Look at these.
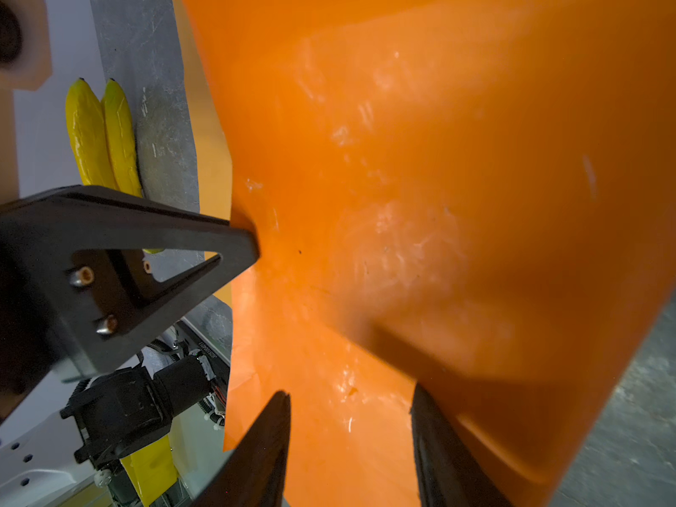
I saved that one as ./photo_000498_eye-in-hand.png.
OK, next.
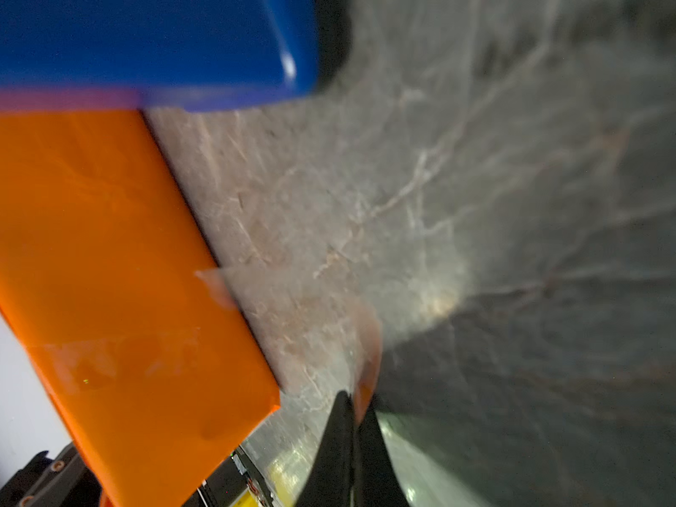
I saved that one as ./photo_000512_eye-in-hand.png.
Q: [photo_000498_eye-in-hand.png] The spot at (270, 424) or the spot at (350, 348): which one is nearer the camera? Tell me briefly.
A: Closer: the spot at (270, 424)
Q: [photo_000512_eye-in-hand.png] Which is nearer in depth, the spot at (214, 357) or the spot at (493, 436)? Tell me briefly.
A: The spot at (493, 436) is closer.
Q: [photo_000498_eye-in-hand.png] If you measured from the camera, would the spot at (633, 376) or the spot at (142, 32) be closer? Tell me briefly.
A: The spot at (633, 376), by the look of it.
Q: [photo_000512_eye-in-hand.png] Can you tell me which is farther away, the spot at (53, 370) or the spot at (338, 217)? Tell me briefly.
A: That's the spot at (53, 370).
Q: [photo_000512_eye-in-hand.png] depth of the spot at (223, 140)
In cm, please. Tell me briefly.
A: It's roughly 9.9 centimetres from the lens.
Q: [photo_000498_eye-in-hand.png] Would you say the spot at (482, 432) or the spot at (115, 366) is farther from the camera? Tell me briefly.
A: The farther one is the spot at (115, 366).
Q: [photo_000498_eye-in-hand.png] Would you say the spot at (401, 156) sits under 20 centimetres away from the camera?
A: yes
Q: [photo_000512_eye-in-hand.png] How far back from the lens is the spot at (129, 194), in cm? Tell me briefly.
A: Approximately 13.9 centimetres.
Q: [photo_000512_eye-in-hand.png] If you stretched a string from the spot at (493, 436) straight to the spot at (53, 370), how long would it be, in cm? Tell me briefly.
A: Roughly 15.8 centimetres.
